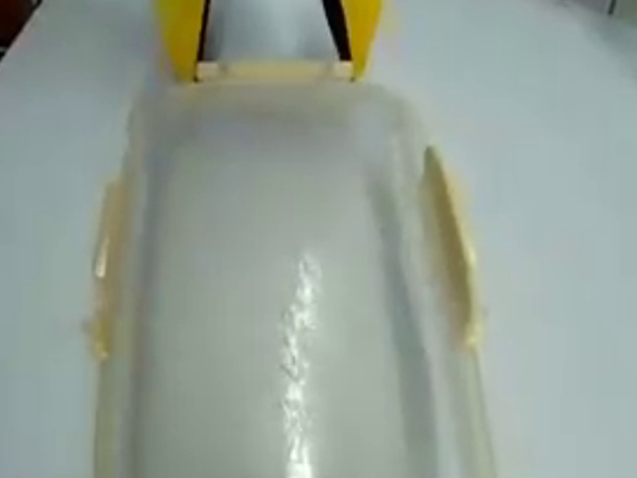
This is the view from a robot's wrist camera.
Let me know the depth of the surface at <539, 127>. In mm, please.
282 millimetres
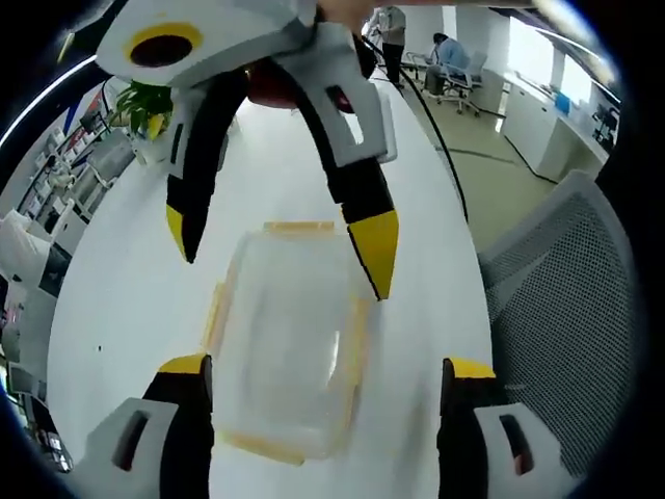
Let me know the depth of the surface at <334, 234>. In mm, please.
269 millimetres
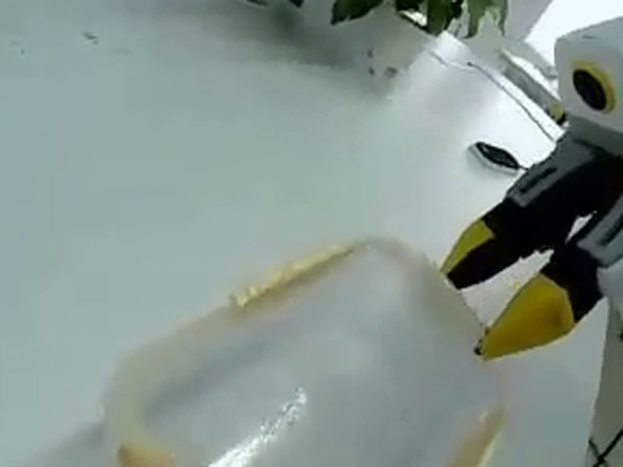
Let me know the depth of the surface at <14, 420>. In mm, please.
151 millimetres
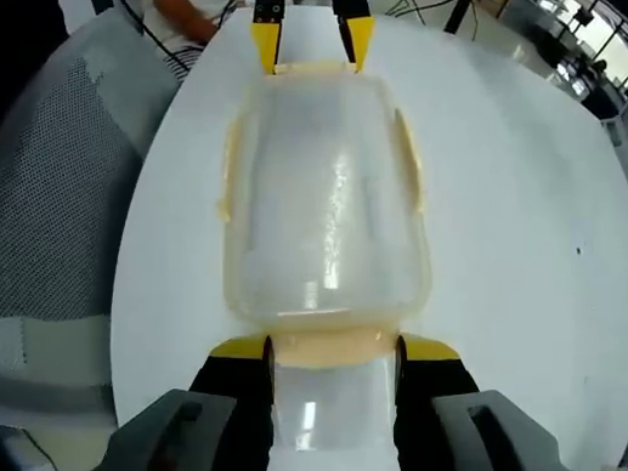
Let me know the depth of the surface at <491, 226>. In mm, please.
236 millimetres
